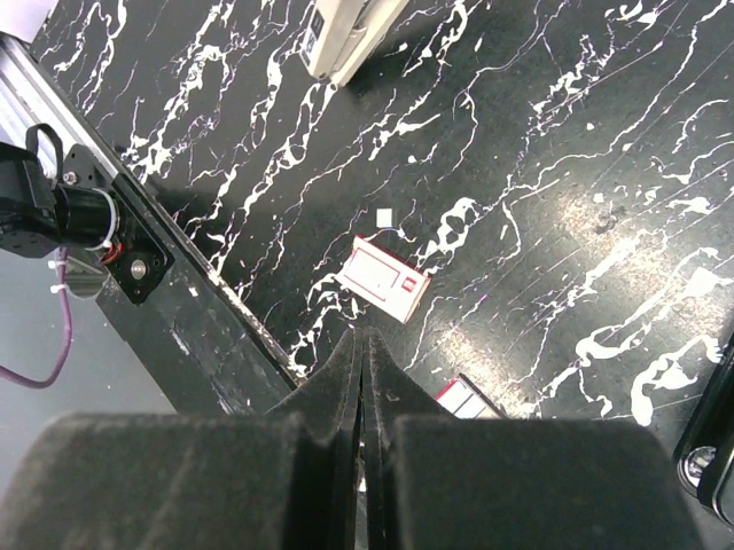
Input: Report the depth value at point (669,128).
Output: 28.3 cm
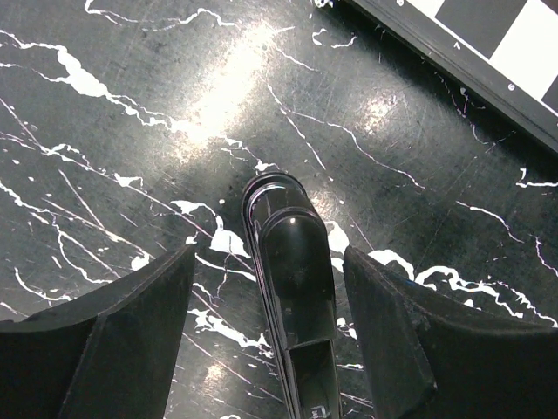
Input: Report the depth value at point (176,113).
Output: 17.4 cm
